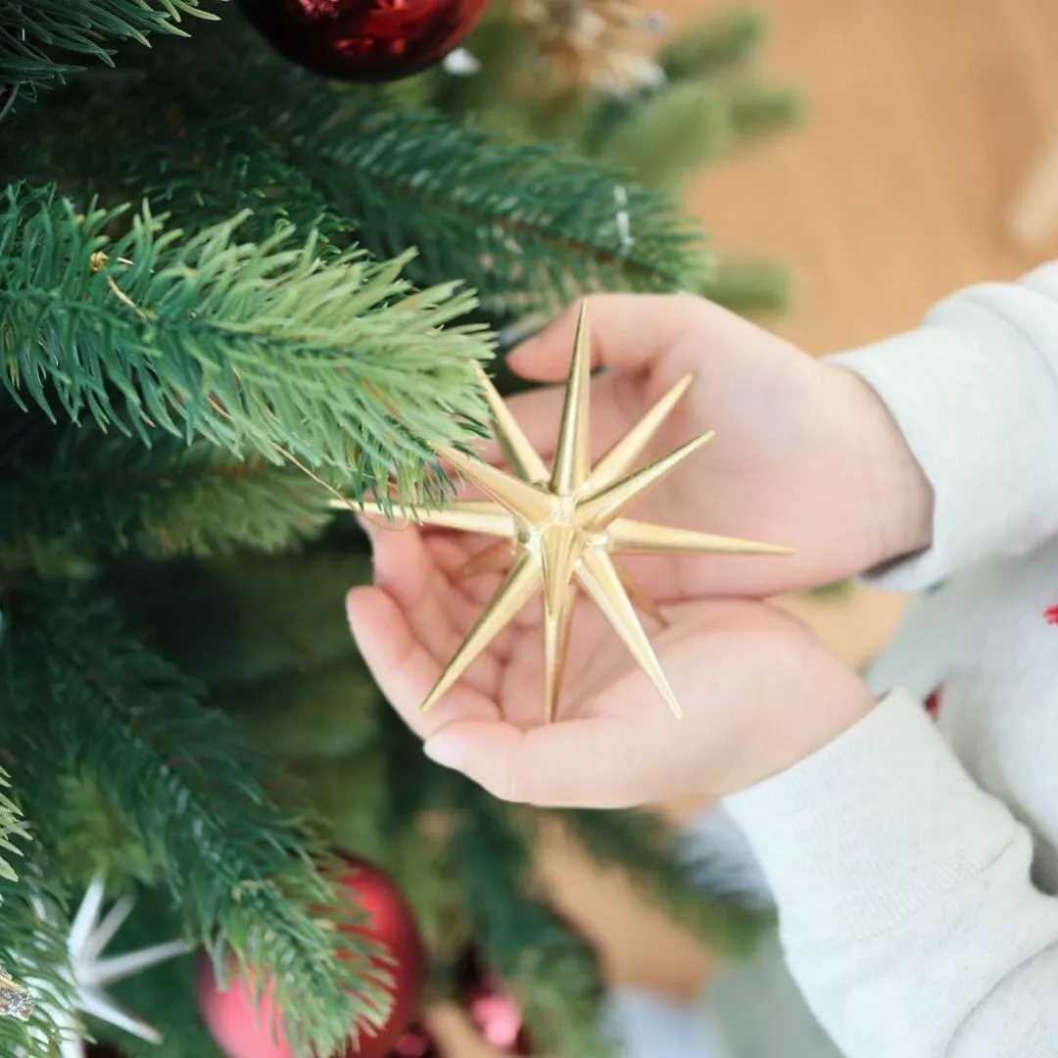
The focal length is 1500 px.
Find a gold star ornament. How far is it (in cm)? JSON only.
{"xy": [569, 528], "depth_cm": 37.7}
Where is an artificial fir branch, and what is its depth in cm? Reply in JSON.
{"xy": [373, 180], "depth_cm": 39.5}
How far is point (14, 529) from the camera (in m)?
0.39
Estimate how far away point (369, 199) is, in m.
0.39
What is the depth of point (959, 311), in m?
0.46
